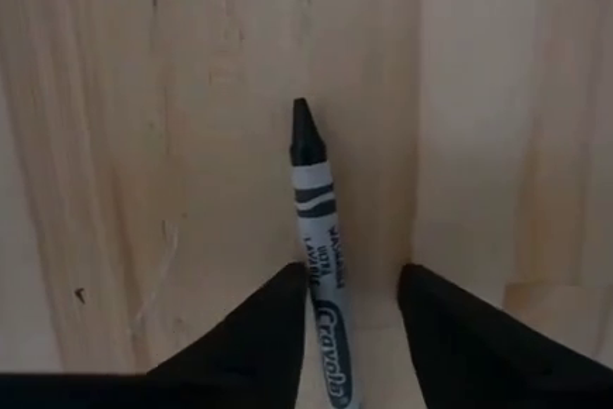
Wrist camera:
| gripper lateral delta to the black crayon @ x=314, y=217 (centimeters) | left 1.1 |
